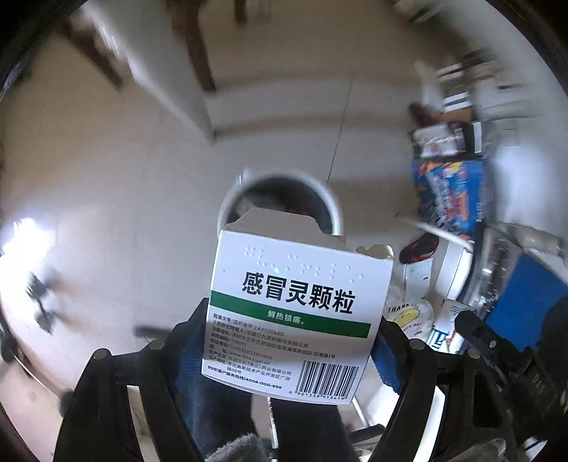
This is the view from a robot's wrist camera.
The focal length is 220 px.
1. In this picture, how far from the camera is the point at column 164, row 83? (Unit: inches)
6.9 in
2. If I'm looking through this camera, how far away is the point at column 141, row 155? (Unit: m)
0.540 m
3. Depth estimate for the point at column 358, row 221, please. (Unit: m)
0.750 m
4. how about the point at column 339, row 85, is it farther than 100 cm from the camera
No
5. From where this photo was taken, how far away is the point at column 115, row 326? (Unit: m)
0.643 m
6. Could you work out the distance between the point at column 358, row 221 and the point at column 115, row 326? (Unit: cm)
107.0 cm
